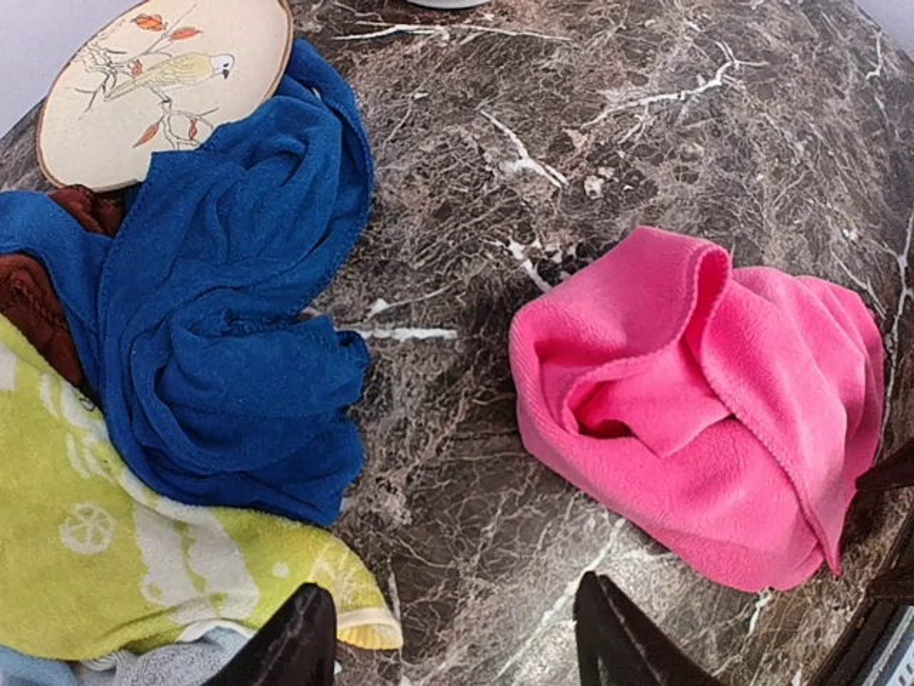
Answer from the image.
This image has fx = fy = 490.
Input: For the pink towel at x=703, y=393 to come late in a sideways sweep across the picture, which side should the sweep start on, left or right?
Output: left
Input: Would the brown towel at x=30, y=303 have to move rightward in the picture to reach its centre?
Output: yes
